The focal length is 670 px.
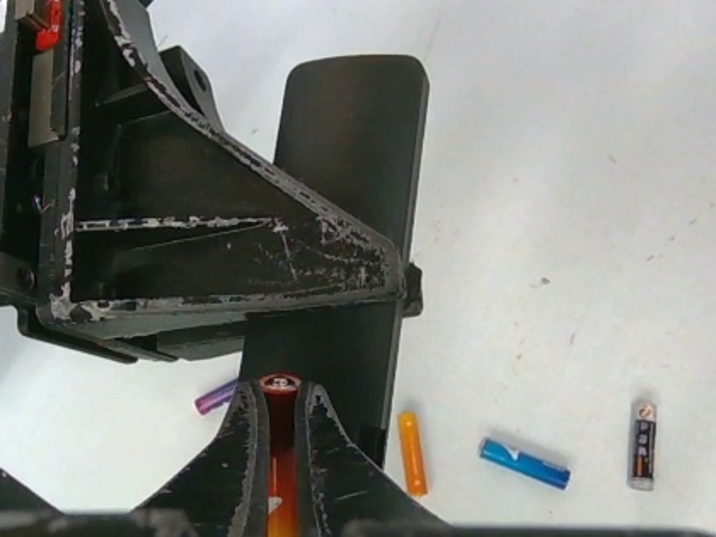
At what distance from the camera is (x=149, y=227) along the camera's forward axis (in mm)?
163

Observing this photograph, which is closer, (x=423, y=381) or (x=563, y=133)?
(x=423, y=381)

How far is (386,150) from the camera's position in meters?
0.17

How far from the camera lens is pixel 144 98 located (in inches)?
6.94

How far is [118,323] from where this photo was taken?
15.8cm

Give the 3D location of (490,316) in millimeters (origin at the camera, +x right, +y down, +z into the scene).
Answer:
(73, 27, 379)

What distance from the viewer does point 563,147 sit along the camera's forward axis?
0.42 meters

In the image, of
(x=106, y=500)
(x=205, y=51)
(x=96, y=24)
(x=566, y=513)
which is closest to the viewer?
(x=96, y=24)

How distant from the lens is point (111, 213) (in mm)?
170

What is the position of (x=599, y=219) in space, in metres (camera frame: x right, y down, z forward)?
(0.135, -0.027, 0.394)

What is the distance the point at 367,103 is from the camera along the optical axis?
0.17 meters

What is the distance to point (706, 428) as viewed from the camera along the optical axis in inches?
13.24

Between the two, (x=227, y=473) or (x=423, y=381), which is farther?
(x=423, y=381)

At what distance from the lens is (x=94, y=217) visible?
0.17 m

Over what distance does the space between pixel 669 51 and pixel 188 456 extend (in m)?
0.38

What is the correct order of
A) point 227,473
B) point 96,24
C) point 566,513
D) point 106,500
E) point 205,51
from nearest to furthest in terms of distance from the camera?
point 227,473
point 96,24
point 566,513
point 106,500
point 205,51

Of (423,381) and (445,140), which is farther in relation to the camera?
(445,140)

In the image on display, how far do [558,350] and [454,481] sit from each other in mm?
90

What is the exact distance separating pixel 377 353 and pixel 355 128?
57 mm

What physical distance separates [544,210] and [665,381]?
0.12 m

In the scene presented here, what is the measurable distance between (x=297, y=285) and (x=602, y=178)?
29.9cm

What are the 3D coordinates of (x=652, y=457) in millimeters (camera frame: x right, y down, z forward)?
(140, 91, 327)

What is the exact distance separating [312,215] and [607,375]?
0.25m
